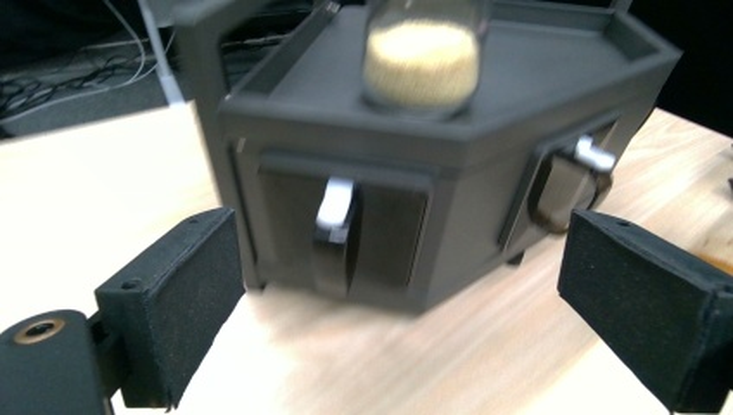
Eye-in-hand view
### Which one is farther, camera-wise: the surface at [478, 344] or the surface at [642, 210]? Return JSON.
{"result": "surface at [642, 210]"}

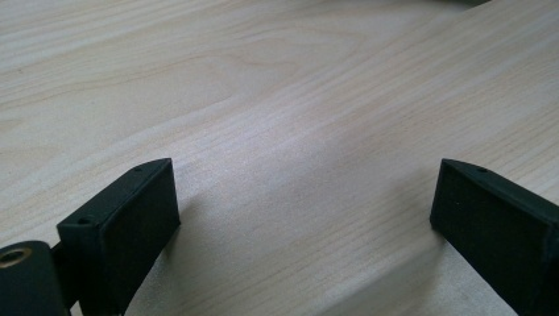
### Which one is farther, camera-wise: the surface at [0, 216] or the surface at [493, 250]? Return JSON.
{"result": "surface at [0, 216]"}

